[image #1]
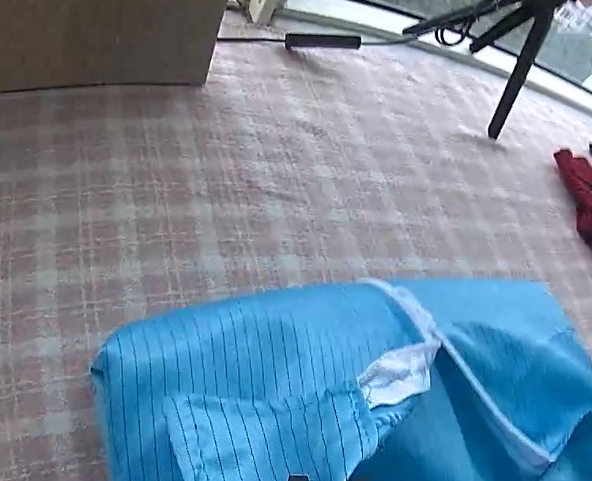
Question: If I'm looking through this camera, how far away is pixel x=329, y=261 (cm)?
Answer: Around 31.2 cm.

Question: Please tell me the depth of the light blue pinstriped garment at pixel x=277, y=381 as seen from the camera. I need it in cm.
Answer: It's about 18.7 cm away.

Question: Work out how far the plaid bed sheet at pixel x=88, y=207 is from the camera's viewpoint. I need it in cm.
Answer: It's 27.4 cm away.

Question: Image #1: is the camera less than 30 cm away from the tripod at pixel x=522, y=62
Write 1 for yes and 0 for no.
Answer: 0

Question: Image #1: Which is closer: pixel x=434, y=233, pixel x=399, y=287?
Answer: Pixel x=399, y=287 is nearer.

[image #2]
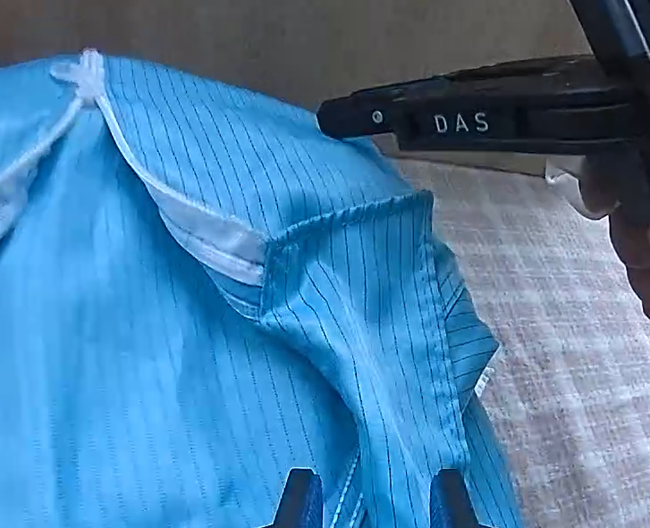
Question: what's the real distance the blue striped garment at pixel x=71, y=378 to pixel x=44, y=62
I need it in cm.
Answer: Straight line: 13.9 cm.

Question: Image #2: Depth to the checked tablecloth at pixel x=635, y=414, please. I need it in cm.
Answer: Estimated at 32.5 cm.

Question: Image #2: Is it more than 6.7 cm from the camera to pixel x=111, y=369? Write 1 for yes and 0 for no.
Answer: 1

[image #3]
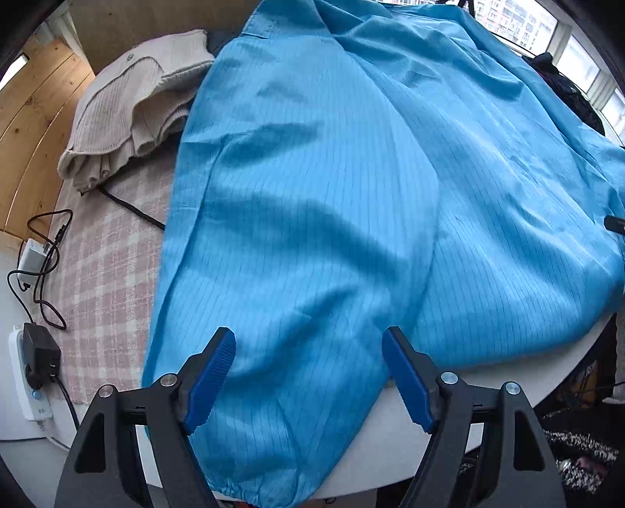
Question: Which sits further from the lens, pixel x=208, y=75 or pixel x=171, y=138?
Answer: Pixel x=171, y=138, it's more distant.

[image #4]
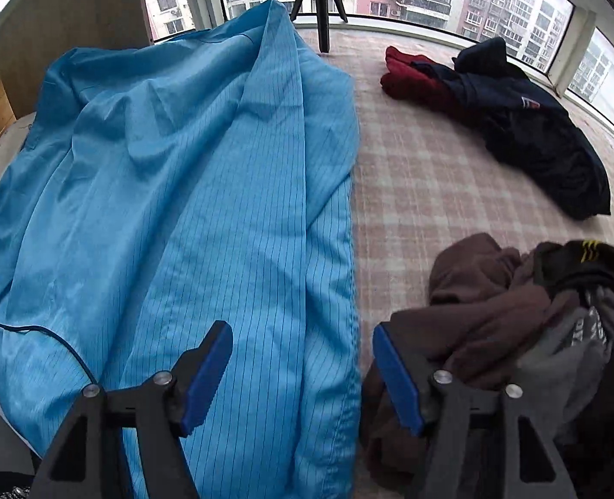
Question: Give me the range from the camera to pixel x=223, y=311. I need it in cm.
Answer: That's 18.2 cm.

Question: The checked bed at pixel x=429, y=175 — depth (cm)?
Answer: The checked bed at pixel x=429, y=175 sits about 23.7 cm away.

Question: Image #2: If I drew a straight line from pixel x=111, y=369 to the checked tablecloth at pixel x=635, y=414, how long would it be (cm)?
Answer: Straight line: 33.2 cm.

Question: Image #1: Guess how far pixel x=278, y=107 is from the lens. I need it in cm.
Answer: It's 38.2 cm away.

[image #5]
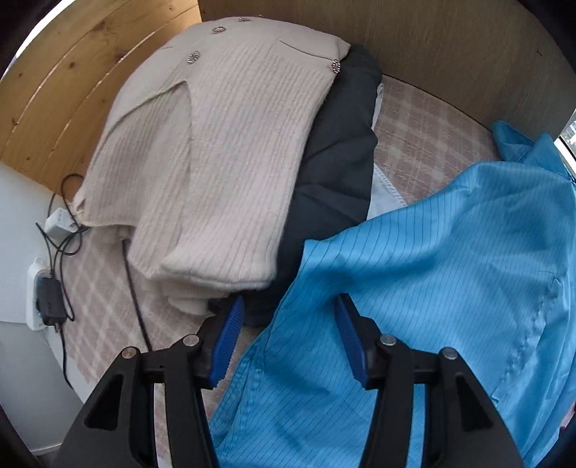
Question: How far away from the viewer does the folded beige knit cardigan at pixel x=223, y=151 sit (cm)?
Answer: 10.0 cm.

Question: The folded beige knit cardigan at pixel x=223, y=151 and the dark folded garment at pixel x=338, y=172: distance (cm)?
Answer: They're about 6.2 cm apart.

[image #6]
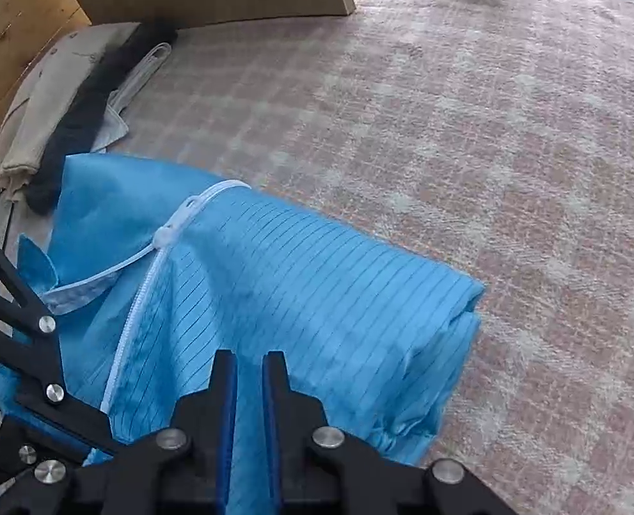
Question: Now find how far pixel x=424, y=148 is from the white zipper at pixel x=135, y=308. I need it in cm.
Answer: Estimated: 17.9 cm.

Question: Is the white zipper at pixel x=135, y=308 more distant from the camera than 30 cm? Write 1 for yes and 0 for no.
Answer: 0

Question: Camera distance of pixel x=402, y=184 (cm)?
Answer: Its depth is about 21.5 cm.

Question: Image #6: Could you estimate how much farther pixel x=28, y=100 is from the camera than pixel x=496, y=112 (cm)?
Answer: Estimated 18.8 cm.

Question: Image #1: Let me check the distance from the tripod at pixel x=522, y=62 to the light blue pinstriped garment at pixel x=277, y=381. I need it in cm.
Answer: Close to 41.5 cm.

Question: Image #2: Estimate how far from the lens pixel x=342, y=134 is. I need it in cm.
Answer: Approximately 19.3 cm.

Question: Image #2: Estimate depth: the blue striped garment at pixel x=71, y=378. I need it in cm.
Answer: Close to 14.9 cm.

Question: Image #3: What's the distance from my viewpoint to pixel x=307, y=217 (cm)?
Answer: 14.9 cm, roughly.

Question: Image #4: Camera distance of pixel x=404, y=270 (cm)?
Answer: Around 19.6 cm.

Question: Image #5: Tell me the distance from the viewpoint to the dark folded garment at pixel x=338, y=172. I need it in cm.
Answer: 11.6 cm from the camera.

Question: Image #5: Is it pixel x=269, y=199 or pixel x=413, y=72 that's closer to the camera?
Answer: The nearer one is pixel x=269, y=199.

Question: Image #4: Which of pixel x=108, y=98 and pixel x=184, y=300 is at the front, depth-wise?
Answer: Going with pixel x=184, y=300.

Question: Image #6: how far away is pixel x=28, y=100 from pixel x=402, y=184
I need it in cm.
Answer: That's roughly 50.3 cm.

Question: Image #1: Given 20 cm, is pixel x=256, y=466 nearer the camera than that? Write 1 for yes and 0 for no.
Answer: 1

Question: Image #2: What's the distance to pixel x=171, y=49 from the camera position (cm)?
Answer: Depth: 31.0 cm.

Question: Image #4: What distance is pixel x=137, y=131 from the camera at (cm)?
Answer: I'd estimate 25.8 cm.

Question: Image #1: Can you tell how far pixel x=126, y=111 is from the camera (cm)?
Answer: Approximately 32.6 cm.

